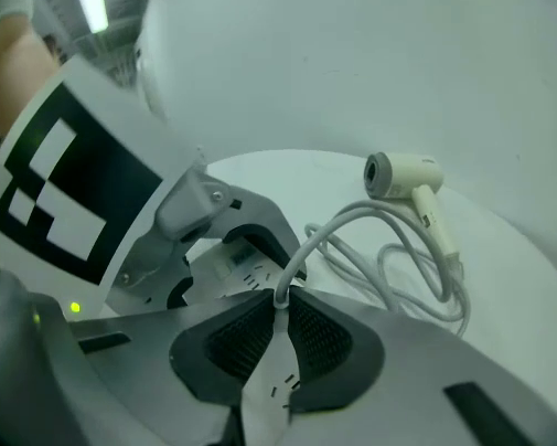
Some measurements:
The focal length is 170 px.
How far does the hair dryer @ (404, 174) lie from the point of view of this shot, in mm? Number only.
200
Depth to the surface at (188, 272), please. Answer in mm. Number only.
101
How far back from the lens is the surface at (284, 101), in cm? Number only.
43.3
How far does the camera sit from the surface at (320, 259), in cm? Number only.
19.5
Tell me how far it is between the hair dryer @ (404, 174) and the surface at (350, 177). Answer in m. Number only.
0.108
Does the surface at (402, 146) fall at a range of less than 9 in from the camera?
No.
